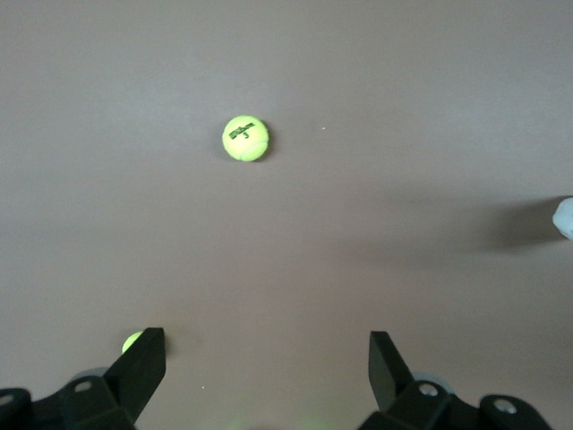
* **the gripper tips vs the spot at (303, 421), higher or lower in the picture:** higher
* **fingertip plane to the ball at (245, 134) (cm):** 36
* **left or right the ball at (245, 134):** left
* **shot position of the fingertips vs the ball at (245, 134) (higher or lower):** lower
